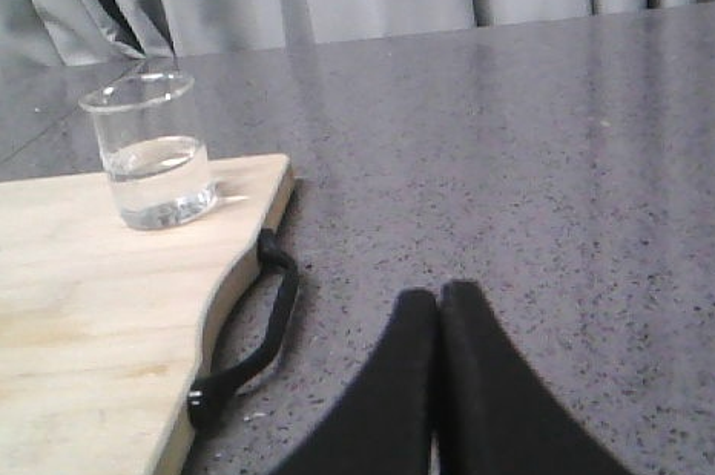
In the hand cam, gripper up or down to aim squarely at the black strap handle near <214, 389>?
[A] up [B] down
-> [B]
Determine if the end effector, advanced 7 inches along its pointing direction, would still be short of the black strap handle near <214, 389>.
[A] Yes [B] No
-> [B]
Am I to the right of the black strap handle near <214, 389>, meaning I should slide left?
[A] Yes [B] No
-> [A]
